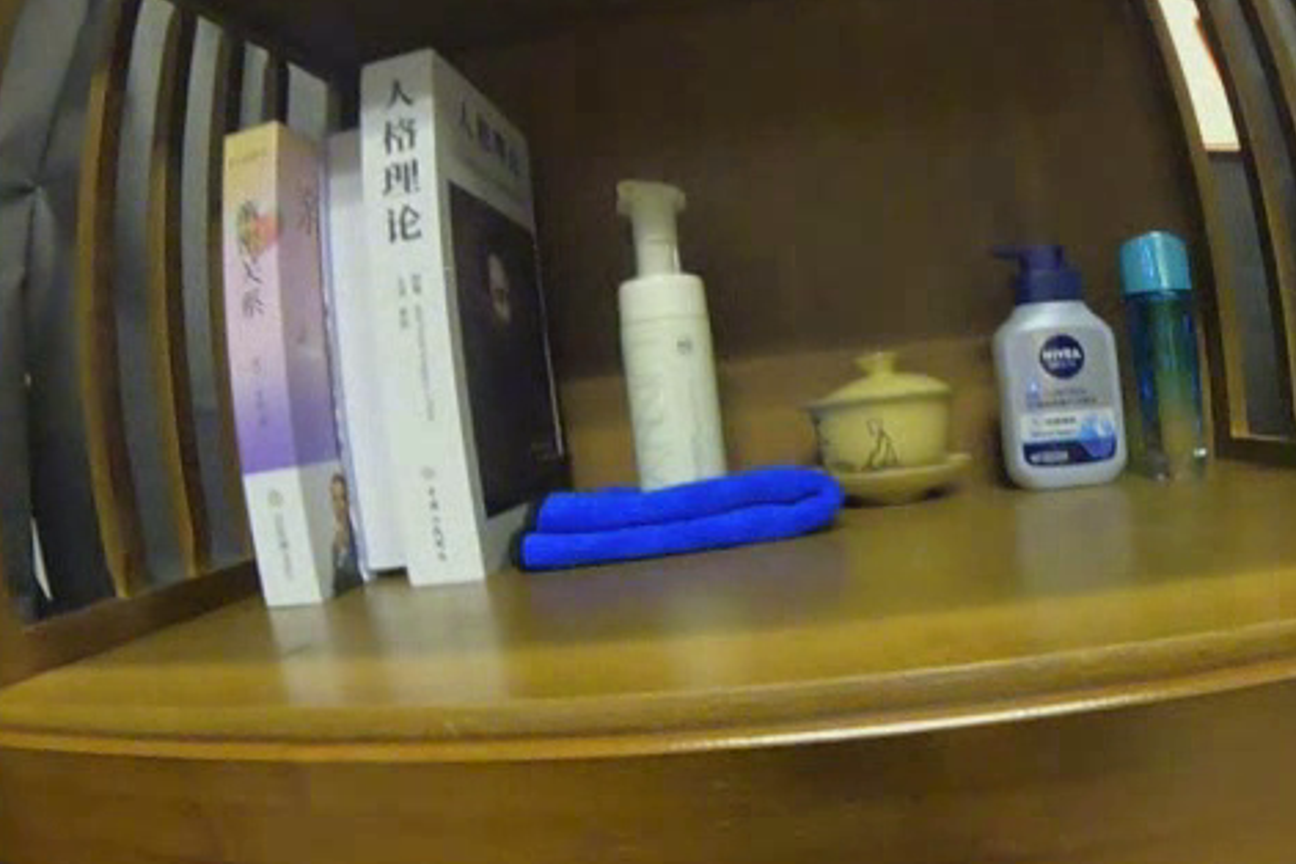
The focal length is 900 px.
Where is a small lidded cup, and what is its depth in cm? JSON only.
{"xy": [884, 422], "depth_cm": 41.5}
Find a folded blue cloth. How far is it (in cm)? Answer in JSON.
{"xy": [678, 518], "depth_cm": 35.5}
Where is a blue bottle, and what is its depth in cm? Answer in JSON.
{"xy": [1162, 320], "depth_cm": 40.7}
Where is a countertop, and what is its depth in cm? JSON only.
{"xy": [917, 628], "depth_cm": 21.2}
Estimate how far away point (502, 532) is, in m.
0.369
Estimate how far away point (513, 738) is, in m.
0.183
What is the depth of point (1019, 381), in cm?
41.8
